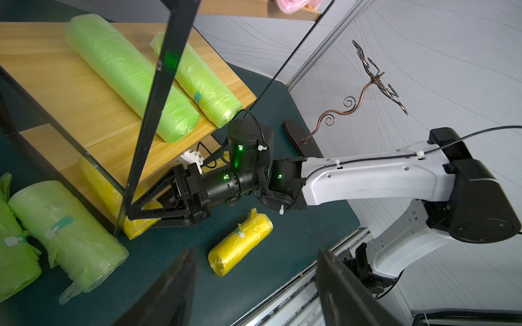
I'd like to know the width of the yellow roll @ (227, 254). Probably around 4.8cm.
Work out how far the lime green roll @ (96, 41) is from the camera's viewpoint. The depth is 18.5cm.
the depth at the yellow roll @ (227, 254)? Estimated at 32.2cm.
